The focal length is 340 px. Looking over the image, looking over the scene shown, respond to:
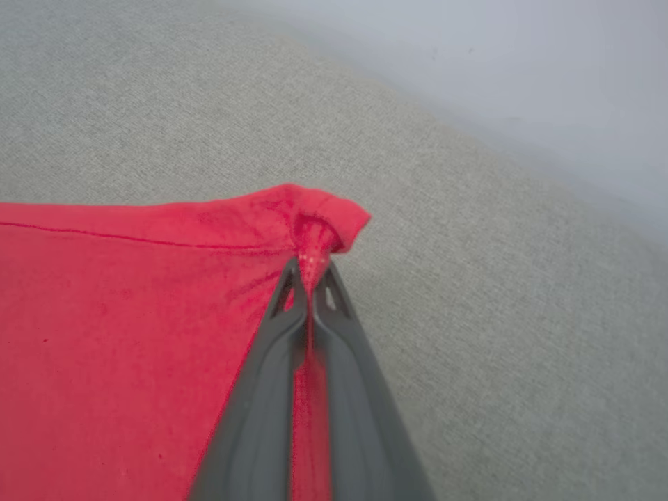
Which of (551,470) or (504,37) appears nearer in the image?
(551,470)

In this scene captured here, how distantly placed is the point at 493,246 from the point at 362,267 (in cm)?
9.7

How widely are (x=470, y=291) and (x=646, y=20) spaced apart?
12.41 inches

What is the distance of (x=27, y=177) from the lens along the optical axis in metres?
0.21

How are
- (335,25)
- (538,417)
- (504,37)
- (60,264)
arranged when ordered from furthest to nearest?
(335,25) > (504,37) > (538,417) > (60,264)

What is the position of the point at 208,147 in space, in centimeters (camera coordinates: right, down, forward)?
(-9.4, -7.8, 24.6)

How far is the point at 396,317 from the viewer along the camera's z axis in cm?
21.0

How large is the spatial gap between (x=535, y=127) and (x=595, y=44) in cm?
10.6

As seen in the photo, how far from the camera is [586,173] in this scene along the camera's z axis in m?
0.44

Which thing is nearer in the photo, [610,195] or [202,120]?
[202,120]

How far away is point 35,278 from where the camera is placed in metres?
0.16

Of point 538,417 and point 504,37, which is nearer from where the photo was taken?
point 538,417

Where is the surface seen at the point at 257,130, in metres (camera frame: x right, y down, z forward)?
(-0.061, -0.095, 0.261)

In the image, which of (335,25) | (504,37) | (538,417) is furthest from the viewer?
(335,25)

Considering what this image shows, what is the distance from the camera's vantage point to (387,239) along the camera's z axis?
0.23 meters

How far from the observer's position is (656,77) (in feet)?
1.09

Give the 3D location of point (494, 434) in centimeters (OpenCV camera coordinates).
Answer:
(8.8, 10.1, 19.1)

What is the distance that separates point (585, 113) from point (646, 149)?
0.248ft

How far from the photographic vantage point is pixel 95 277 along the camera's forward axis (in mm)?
164

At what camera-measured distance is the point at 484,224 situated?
0.25m

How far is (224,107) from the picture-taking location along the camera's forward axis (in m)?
0.27

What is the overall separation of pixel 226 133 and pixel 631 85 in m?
0.40

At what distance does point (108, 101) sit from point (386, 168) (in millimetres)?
229
